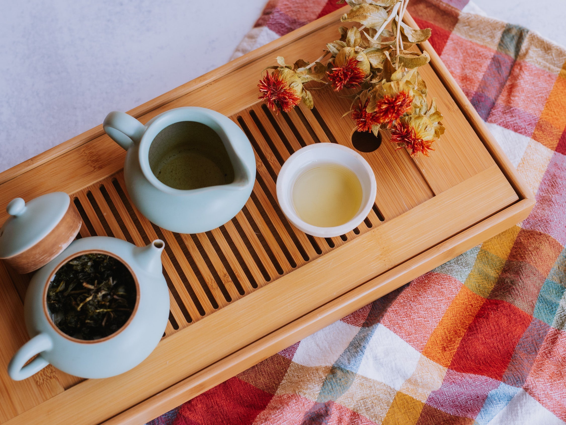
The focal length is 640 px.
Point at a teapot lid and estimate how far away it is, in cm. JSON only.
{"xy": [37, 231], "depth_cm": 40.7}
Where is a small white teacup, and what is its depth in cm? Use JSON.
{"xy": [317, 160], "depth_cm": 48.0}
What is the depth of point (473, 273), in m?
0.57
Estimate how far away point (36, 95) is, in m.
0.65
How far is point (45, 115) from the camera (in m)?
0.64
